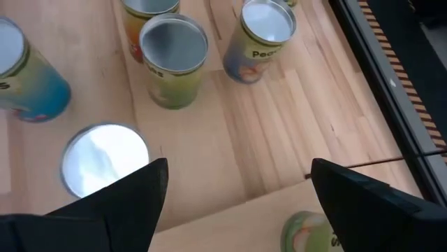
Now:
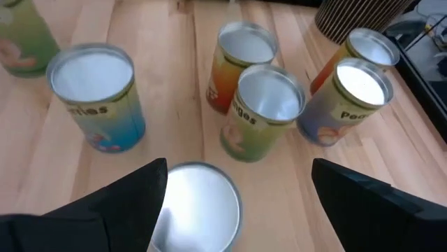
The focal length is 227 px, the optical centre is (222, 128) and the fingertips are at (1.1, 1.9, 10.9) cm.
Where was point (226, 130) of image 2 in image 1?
[147, 83]
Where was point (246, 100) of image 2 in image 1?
[148, 55]
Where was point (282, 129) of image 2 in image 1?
[193, 76]
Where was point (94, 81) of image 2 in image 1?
out of view
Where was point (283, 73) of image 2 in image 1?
[184, 19]
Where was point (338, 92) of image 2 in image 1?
[245, 33]
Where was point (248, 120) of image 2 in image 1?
[156, 74]
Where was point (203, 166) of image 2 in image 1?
[115, 125]
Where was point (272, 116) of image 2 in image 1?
[175, 67]
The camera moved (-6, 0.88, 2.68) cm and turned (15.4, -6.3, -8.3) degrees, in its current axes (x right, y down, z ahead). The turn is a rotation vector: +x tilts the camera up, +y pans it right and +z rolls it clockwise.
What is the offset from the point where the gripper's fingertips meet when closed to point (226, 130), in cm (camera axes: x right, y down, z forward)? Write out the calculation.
Match in image 1: (147, 83)
Lens distortion: small
Corrected for the turn = (147, 83) rotated by (-15.4, 6.3, 8.3) degrees = (178, 137)
Parallax in x = 178 - 226 = -48 px
Pixels from centre = 178 - 222 = -44 px
Depth = (focal length · move right - pixels from centre · move ahead) / parallax = (227 · (-6) - (-44) · 2.68) / (-48) = (-1362 - (-117.92)) / (-48) = -1244.08 / (-48) = 25.9 cm
Right of the camera = (x - centre x) · depth / focal length = (226 - 222) · 25.9 / 227 = 0.5 cm
Down from the camera = (y - centre y) · depth / focal length = (130 - 128) · 25.9 / 227 = 0.2 cm
Offset = (right, down, depth) - fingertips = (0.5, 0.2, 25.9) - (1.1, 1.9, 10.9) = (-0.6, -1.7, 15.0) cm
Would closing now pinch that exact spot? no
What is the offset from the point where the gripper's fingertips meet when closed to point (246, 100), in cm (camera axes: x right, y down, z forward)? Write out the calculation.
Match in image 1: (148, 55)
Lens distortion: small
Corrected for the turn = (148, 55) rotated by (-15.4, 6.3, 8.3) degrees = (184, 112)
Parallax in x = 184 - 246 = -62 px
Pixels from centre = 184 - 222 = -38 px
Depth = (focal length · move right - pixels from centre · move ahead) / parallax = (227 · (-6) - (-38) · 2.68) / (-62) = (-1362 - (-101.84)) / (-62) = -1260.16 / (-62) = 20.3 cm
Right of the camera = (x - centre x) · depth / focal length = (246 - 222) · 20.3 / 227 = 2.1 cm
Down from the camera = (y - centre y) · depth / focal length = (100 - 128) · 20.3 / 227 = -2.5 cm
Offset = (right, down, depth) - fingertips = (2.1, -2.5, 20.3) - (1.1, 1.9, 10.9) = (1.0, -4.4, 9.4) cm
Would closing now pinch that exact spot? no
